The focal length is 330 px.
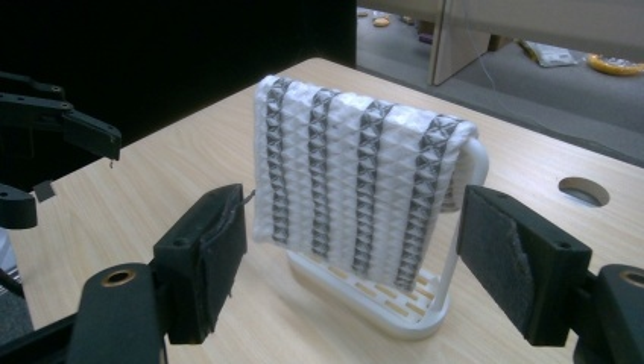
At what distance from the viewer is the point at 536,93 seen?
5.429 ft

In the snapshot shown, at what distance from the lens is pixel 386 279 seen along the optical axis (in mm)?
260

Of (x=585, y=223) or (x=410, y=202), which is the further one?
(x=585, y=223)

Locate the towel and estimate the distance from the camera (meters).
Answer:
(357, 166), 0.202 meters

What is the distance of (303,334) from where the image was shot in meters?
0.29

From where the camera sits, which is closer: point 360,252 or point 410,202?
point 410,202

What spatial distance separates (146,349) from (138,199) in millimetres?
446

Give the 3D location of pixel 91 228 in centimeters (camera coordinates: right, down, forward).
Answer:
(-28.5, 5.8, 40.7)

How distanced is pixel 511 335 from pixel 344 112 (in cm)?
23.8

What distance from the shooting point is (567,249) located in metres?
0.06

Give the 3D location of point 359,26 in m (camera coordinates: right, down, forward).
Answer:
(0.291, -1.200, 2.538)

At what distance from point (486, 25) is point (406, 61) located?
60.4 cm

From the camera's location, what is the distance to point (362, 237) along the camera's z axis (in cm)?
24.7

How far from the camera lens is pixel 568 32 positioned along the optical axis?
50.06 inches

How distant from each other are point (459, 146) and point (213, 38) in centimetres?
126.2

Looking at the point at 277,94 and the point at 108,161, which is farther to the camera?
the point at 108,161

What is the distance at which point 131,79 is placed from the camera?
1.05 metres

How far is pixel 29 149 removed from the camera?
240 mm
